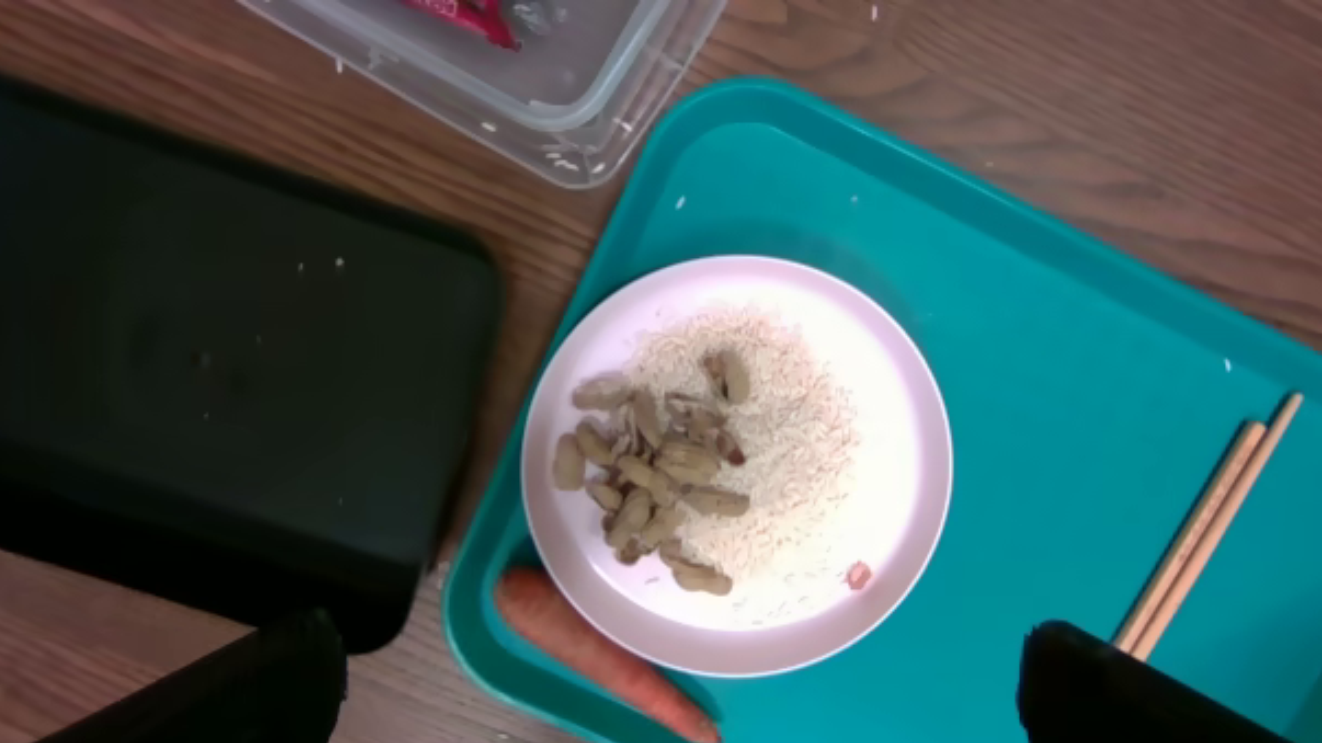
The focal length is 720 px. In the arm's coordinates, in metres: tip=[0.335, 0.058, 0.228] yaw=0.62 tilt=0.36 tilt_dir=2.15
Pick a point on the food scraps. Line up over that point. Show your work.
Food scraps: at (650, 483)
Going straight down, the gripper lands at: (672, 425)
Error right in the image ≈ -0.010 m
Error up in the image ≈ -0.024 m
Image right, in the arm's axes = (cos(yaw), sin(yaw)) = (cos(0.62), sin(0.62)) = (0.814, 0.581)
Image up, in the arm's axes = (-sin(yaw), cos(yaw)) = (-0.581, 0.814)
Move = error right × image right + error up × image up = -0.010 × (0.814, 0.581) + (-0.024) × (-0.581, 0.814) = (0.006, -0.025) m
New position = tip + move = (0.335, 0.058) + (0.006, -0.025) = (0.341, 0.033) m
Length of the move = √(0.006² + (-0.025)²) = 0.026 m
Lined up before the move (within 0.02 m)? 0.026 ≥ 0.02, so no
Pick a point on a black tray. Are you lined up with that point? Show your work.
Black tray: at (202, 373)
Going straight down, the gripper lands at: (672, 425)
Error right in the image ≈ -0.214 m
Error up in the image ≈ 0.019 m
Image right, in the arm's axes = (cos(yaw), sin(yaw)) = (cos(0.62), sin(0.62)) = (0.814, 0.581)
Image up, in the arm's axes = (-sin(yaw), cos(yaw)) = (-0.581, 0.814)
Move = error right × image right + error up × image up = -0.214 × (0.814, 0.581) + 0.019 × (-0.581, 0.814) = (-0.185, -0.109) m
New position = tip + move = (0.335, 0.058) + (-0.185, -0.109) = (0.150, -0.051) m
Length of the move = √((-0.185)² + (-0.109)²) = 0.215 m
Lined up (within 0.02 m)? 0.215 ≥ 0.02, so no
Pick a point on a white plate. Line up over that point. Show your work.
White plate: at (902, 516)
Going straight down, the gripper lands at: (672, 425)
Error right in the image ≈ 0.104 m
Error up in the image ≈ -0.041 m
Image right, in the arm's axes = (cos(yaw), sin(yaw)) = (cos(0.62), sin(0.62)) = (0.814, 0.581)
Image up, in the arm's axes = (-sin(yaw), cos(yaw)) = (-0.581, 0.814)
Move = error right × image right + error up × image up = 0.104 × (0.814, 0.581) + (-0.041) × (-0.581, 0.814) = (0.108, 0.027) m
New position = tip + move = (0.335, 0.058) + (0.108, 0.027) = (0.443, 0.085) m
Length of the move = √(0.108² + 0.027²) = 0.111 m
Lined up before the move (within 0.02 m)? 0.111 ≥ 0.02, so no
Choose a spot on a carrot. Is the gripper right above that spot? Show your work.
Carrot: at (606, 660)
Going straight down, the gripper lands at: (672, 425)
Error right in the image ≈ -0.029 m
Error up in the image ≈ -0.106 m
Image right, in the arm's axes = (cos(yaw), sin(yaw)) = (cos(0.62), sin(0.62)) = (0.814, 0.581)
Image up, in the arm's axes = (-sin(yaw), cos(yaw)) = (-0.581, 0.814)
Move = error right × image right + error up × image up = -0.029 × (0.814, 0.581) + (-0.106) × (-0.581, 0.814) = (0.038, -0.103) m
New position = tip + move = (0.335, 0.058) + (0.038, -0.103) = (0.373, -0.045) m
Length of the move = √(0.038² + (-0.103)²) = 0.110 m
Lined up (within 0.02 m)? 0.110 ≥ 0.02, so no
